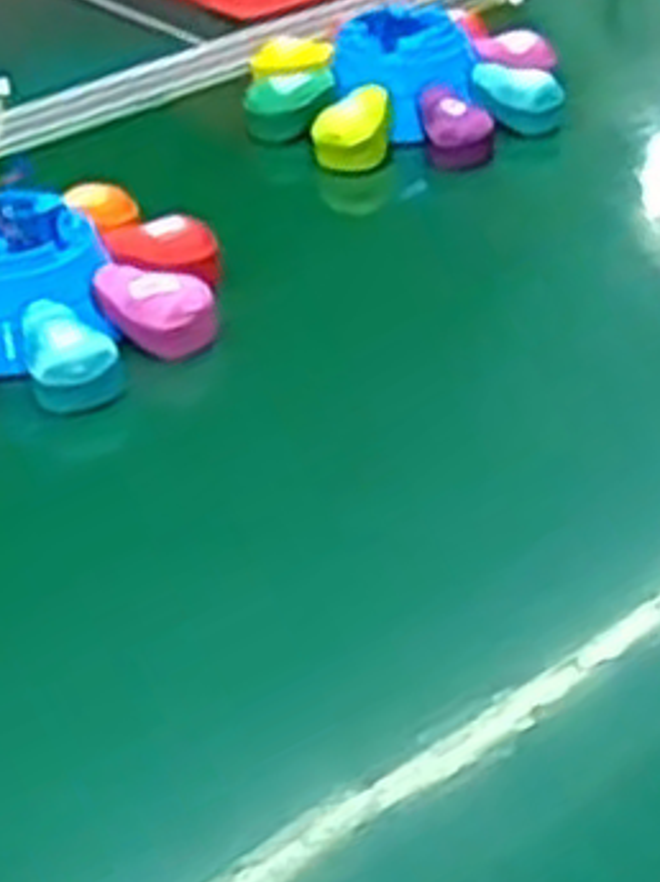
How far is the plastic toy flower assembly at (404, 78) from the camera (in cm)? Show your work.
Edge pixels: (243, 105), (563, 86)
Physical size ≈ 22.8 cm
Size in the image = √((563 − 243)² + (105 − 86)²) = 321 px
Focal length ≈ 1600 px
Distance from the camera = focal length × physical size / size in the image = 1600 × 22.8 / 321 = 113.6 cm
